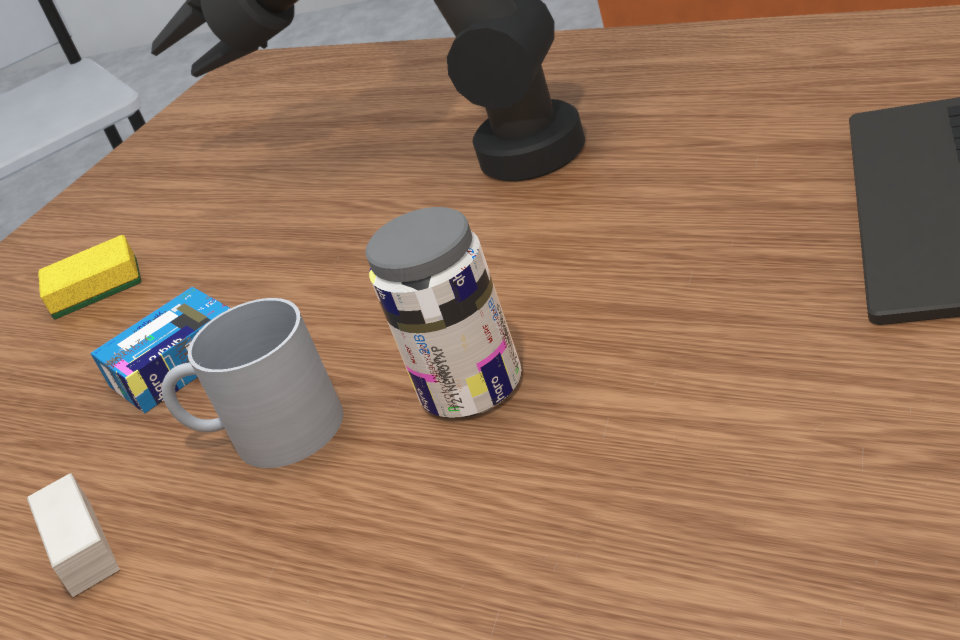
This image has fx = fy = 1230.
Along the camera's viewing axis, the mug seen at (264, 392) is 90.3 cm out.
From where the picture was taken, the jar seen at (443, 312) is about 86.6 cm away.
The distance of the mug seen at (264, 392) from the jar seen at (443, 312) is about 14.9 cm.
